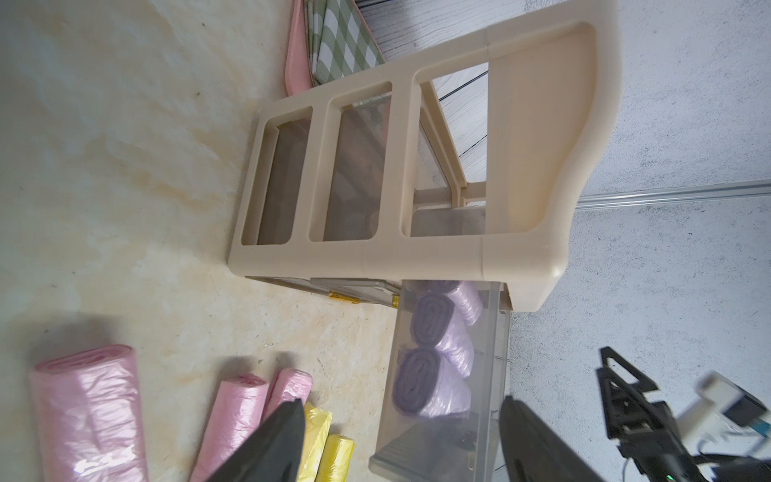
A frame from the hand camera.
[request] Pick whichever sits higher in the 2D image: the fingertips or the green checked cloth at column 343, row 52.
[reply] In the 2D image, the green checked cloth at column 343, row 52 appears higher than the fingertips.
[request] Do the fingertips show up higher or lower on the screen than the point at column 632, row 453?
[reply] In the frame, the fingertips appear higher than the point at column 632, row 453.
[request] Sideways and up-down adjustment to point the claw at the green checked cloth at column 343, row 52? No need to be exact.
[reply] I'd say 68mm to the left and 151mm up.
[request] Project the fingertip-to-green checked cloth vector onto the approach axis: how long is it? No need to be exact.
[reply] Around 384mm forward.
